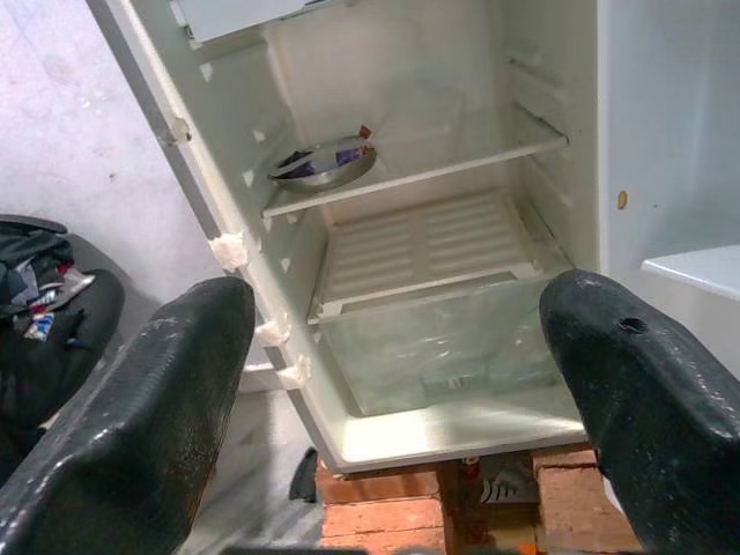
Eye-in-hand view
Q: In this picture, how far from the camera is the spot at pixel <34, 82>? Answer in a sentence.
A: The depth of the spot at pixel <34, 82> is 912 mm.
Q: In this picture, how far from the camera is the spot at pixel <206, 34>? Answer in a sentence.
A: The depth of the spot at pixel <206, 34> is 502 mm.
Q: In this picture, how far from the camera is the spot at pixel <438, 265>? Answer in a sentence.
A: The depth of the spot at pixel <438, 265> is 703 mm.
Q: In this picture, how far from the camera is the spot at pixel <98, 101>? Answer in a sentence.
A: The depth of the spot at pixel <98, 101> is 922 mm.
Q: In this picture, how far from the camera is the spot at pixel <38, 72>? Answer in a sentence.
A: The depth of the spot at pixel <38, 72> is 900 mm.
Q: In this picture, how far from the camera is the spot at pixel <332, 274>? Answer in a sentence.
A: The depth of the spot at pixel <332, 274> is 763 mm.
